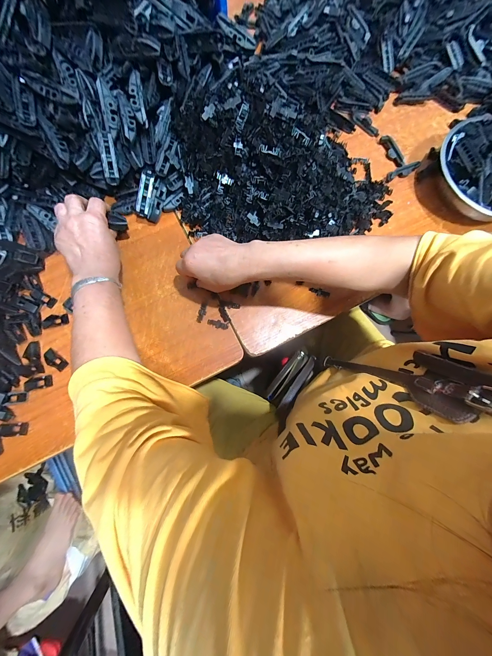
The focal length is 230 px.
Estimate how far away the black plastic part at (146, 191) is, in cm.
40.5
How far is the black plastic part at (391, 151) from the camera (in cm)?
46.5
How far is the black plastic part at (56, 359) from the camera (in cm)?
37.9
